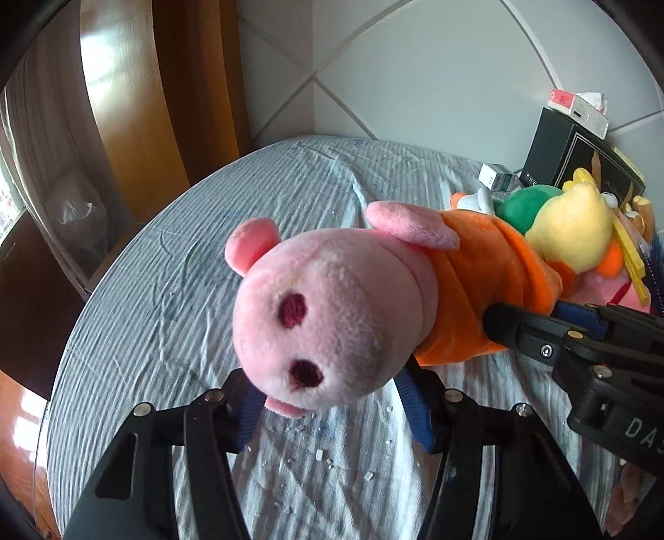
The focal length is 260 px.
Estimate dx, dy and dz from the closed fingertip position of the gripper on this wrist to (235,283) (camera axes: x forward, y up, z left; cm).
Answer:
(8.7, 3.2, 8.5)

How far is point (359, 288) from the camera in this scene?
0.229 ft

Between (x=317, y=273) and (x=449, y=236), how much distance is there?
0.192 feet

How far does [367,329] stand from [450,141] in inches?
18.79

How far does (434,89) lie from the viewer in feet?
1.068

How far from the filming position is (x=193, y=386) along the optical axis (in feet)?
0.524

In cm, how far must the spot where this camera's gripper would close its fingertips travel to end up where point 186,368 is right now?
12.4

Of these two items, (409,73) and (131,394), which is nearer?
(131,394)

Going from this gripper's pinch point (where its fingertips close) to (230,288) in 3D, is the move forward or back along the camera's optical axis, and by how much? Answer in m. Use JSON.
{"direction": "forward", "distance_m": 0.084}

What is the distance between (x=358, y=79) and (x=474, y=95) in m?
0.208

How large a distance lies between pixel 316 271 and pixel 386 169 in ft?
1.078

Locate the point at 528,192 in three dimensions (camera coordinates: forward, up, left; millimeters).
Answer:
(189, 88, -196)

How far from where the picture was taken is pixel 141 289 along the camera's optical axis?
0.213 m

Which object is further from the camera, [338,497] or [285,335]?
[338,497]

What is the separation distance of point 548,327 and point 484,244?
0.055 meters

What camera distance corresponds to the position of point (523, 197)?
19.0 cm

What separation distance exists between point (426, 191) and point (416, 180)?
2.8 cm

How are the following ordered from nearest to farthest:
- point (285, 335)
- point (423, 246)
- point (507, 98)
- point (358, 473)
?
point (285, 335), point (423, 246), point (358, 473), point (507, 98)

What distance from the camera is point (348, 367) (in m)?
0.068

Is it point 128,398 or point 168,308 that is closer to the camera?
point 128,398

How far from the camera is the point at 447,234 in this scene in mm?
94

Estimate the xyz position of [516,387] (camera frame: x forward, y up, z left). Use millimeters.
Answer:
(151, -84, -146)

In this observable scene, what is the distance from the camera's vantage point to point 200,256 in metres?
0.240

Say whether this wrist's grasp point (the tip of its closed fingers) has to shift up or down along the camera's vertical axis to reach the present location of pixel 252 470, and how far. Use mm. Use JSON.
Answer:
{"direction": "down", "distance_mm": 87}

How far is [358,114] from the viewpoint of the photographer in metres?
0.403

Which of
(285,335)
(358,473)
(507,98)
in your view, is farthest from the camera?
(507,98)

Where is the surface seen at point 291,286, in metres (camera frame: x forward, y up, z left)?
(0.071, -0.002, 0.011)
